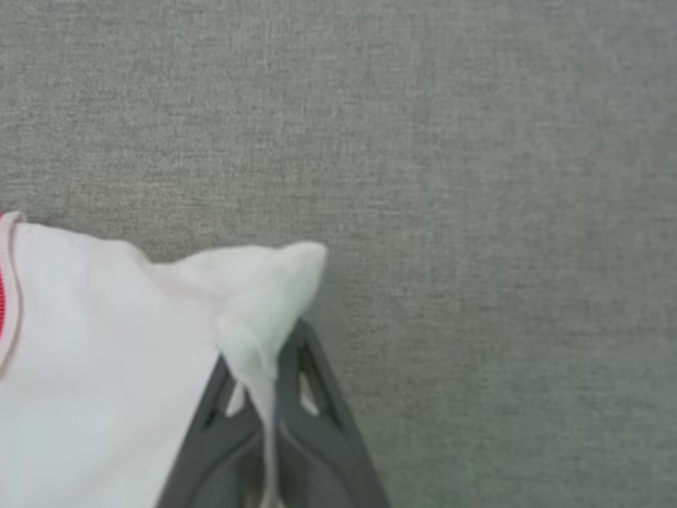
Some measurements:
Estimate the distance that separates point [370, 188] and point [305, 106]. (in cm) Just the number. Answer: 3.2
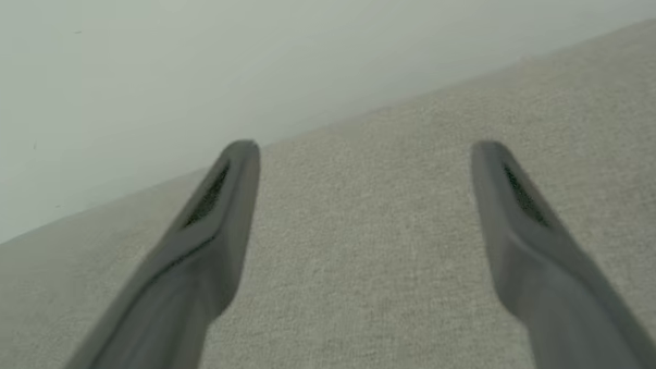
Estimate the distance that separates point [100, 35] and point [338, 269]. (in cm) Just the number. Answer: 52.5
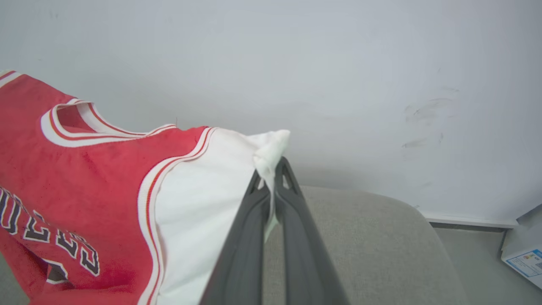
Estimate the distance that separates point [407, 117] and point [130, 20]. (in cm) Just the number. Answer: 58.0
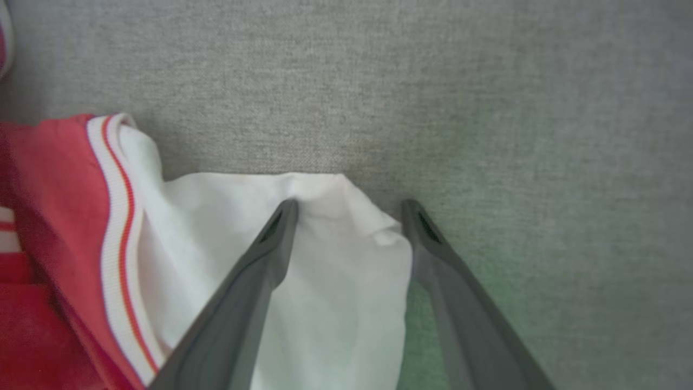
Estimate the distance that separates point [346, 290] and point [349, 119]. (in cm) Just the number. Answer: 6.0
